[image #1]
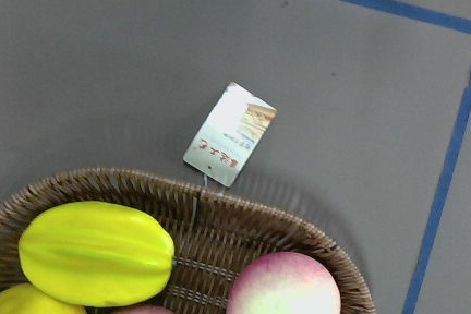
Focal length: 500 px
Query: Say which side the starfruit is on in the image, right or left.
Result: left
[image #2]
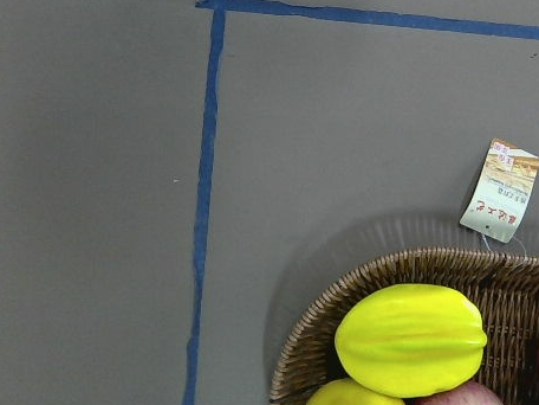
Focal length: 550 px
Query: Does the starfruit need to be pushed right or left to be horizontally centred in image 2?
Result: left
